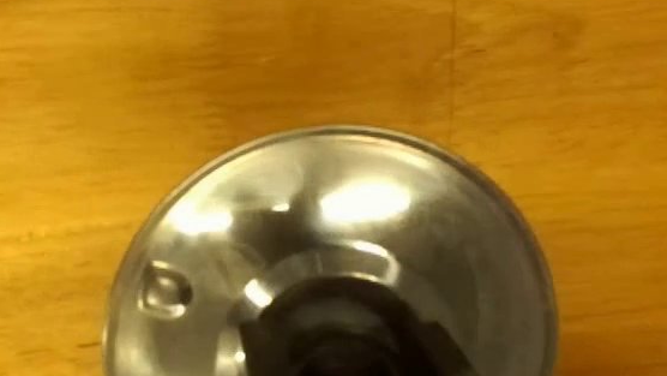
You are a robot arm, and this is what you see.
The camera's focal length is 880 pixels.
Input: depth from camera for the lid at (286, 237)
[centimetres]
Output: Estimated at 17.3 centimetres.
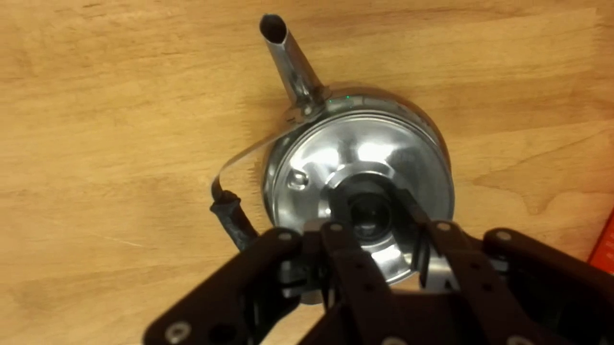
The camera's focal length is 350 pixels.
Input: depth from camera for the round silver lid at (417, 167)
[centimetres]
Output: Estimated at 17.1 centimetres.
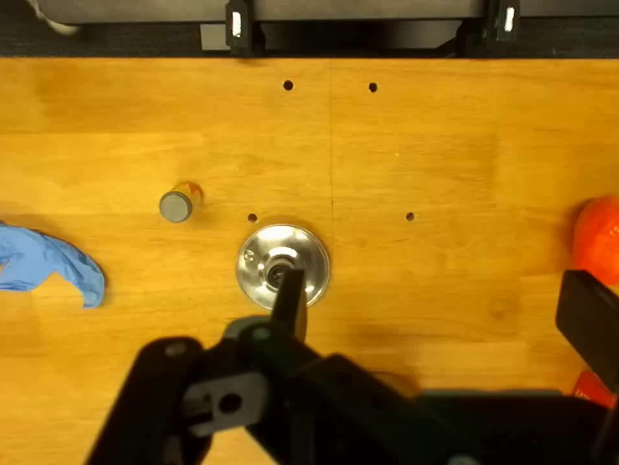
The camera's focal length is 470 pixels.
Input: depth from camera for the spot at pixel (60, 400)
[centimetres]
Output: Estimated at 53.9 centimetres.
